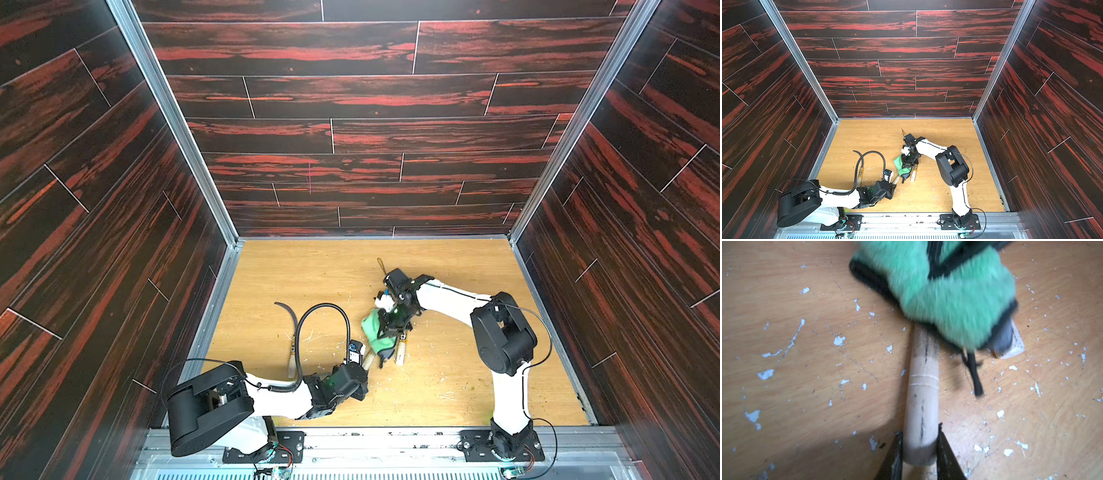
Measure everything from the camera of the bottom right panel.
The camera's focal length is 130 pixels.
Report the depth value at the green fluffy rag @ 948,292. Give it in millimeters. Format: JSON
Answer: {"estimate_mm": 87}
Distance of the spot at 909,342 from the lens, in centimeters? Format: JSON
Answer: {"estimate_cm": 12.2}
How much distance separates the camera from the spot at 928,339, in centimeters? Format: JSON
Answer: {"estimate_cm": 10.5}
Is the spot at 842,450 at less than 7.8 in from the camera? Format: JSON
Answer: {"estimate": true}
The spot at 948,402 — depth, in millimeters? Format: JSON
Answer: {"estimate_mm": 115}
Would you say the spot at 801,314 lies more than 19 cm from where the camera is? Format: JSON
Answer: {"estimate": false}
